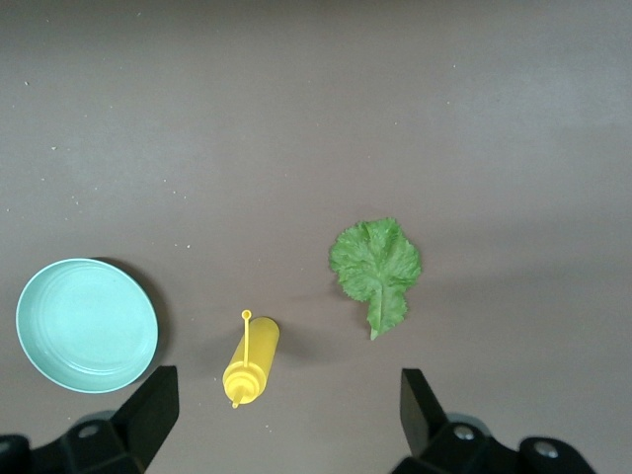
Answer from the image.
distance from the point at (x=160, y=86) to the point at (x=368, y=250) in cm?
35.2
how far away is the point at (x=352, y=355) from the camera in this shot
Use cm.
55.5
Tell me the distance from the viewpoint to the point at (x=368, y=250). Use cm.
51.9
